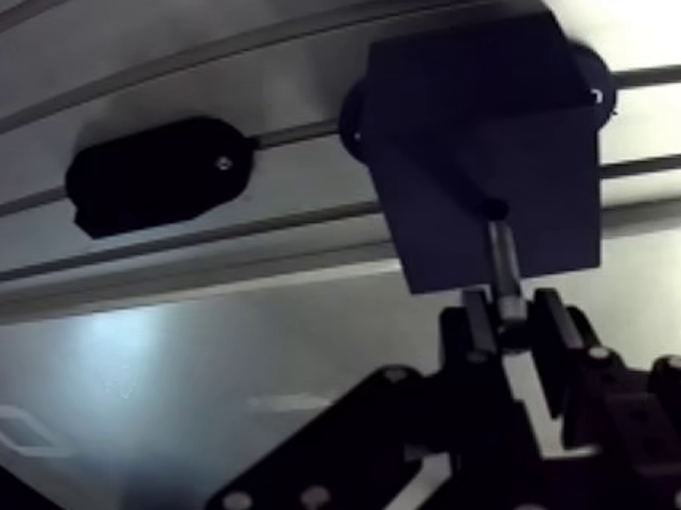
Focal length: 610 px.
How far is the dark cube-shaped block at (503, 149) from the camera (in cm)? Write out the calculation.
Physical span ≈ 7.4 cm
Endpoints: (367, 170), (596, 135)
Span in the image = sqrt((596 - 367)^2 + (170 - 135)^2) = 232 px
Depth = focal length * physical span / span in the image = 610 * 7.4 / 232 = 19.5 cm
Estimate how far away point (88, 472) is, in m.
0.538
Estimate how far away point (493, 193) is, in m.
0.201
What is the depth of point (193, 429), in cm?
45.3
